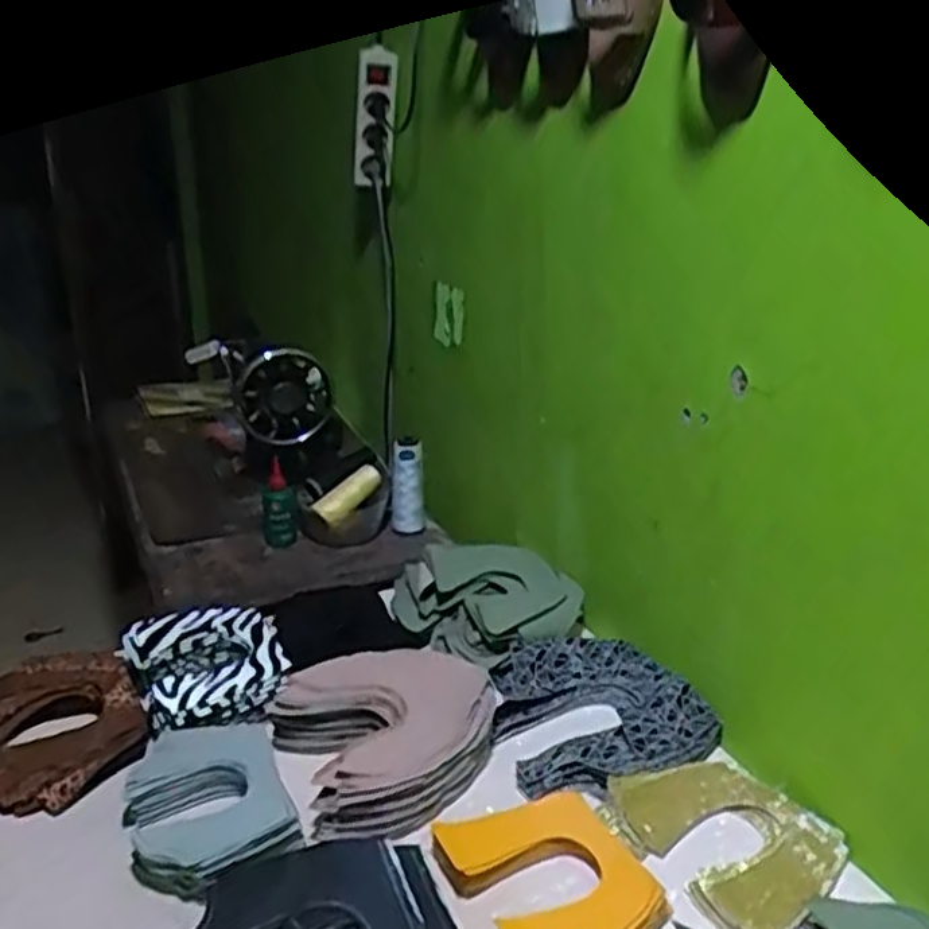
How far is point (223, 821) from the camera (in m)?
0.716
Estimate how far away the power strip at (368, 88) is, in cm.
122.4
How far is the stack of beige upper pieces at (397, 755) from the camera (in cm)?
80.2
